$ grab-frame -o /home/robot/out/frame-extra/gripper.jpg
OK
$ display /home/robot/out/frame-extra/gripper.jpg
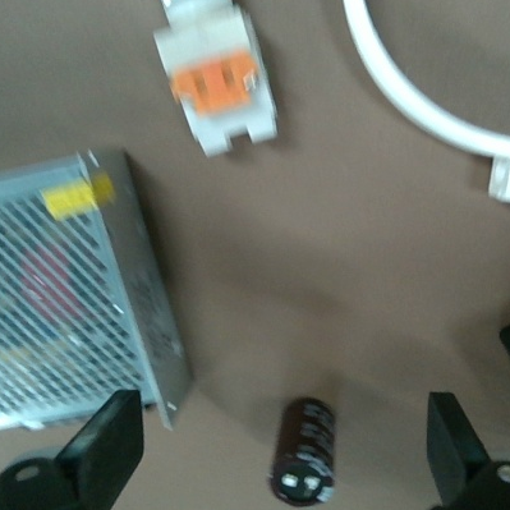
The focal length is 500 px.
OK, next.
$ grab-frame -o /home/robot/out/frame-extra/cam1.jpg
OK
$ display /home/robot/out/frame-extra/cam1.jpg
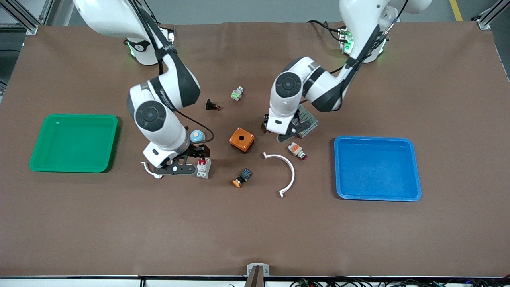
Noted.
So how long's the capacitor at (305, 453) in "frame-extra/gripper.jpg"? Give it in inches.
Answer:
2.1 inches
